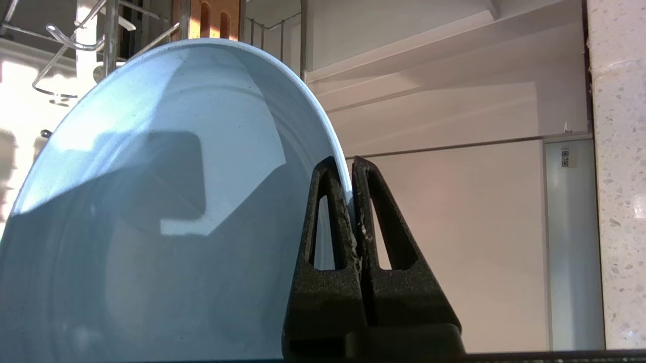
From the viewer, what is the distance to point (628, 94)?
23.7cm

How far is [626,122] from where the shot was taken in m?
0.237

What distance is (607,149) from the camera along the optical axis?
0.243 metres

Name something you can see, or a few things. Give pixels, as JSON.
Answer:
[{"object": "round light-blue plate", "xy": [166, 212]}]

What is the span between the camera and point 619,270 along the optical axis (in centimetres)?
23.7

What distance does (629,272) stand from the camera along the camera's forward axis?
9.21 inches

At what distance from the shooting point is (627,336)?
0.771 ft
